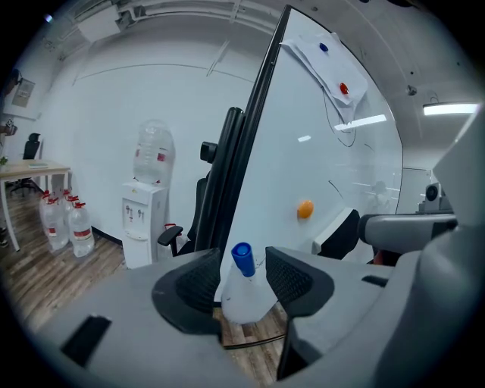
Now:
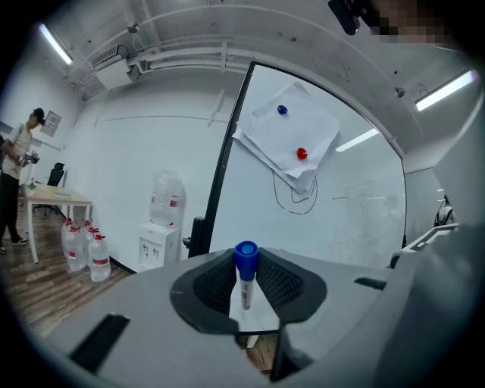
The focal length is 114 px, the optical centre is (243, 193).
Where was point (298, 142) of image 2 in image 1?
[340, 79]
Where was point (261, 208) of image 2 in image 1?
[314, 122]
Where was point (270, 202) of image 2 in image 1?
[322, 120]
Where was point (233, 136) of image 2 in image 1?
[282, 43]
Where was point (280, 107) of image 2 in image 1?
[321, 44]
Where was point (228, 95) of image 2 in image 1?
[231, 48]
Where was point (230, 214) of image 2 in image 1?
[281, 118]
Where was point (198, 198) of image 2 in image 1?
[189, 153]
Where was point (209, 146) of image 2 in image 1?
[206, 97]
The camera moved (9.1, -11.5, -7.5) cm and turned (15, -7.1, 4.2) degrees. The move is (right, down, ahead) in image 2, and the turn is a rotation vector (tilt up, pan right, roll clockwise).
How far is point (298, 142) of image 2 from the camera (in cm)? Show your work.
In image 1: (340, 79)
Lens distortion: too large to triangulate
Depth ≈ 26.4 cm
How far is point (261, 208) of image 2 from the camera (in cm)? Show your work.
In image 1: (314, 122)
Lens distortion: too large to triangulate
Depth ≈ 23.8 cm
